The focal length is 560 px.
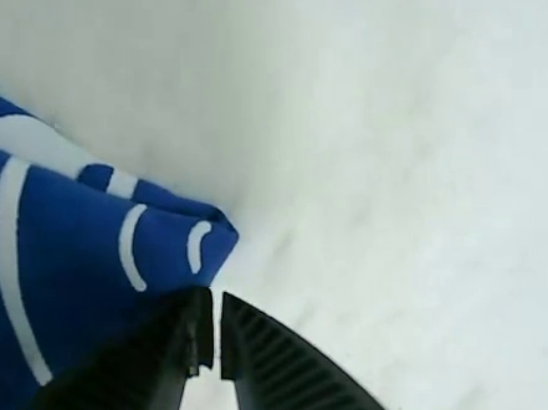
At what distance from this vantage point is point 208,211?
0.133m

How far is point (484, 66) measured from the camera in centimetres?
13.2

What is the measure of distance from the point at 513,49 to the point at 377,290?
0.211ft

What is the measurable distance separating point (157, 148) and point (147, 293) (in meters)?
0.034

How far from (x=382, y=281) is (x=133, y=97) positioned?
0.247ft

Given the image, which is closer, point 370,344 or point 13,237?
point 13,237

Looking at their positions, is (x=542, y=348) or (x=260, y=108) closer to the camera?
(x=260, y=108)

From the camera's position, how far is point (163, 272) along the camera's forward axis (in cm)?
12.2

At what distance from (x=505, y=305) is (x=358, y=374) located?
4.2cm

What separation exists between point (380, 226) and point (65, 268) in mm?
75

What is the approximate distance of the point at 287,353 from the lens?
0.357 feet

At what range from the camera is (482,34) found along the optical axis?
0.426 ft

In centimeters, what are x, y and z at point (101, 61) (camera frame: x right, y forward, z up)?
(-3.8, 12.4, 3.2)

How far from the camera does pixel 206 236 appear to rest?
12.5cm

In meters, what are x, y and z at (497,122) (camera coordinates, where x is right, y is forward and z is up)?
(0.052, 0.135, 0.019)

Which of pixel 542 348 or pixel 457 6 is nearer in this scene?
pixel 457 6

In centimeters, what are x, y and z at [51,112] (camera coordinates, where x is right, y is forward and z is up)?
(-5.0, 12.6, 2.1)

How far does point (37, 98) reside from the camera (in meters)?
0.125

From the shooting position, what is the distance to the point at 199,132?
0.130m

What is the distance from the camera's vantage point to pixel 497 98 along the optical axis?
0.439 feet

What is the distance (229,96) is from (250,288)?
0.156ft
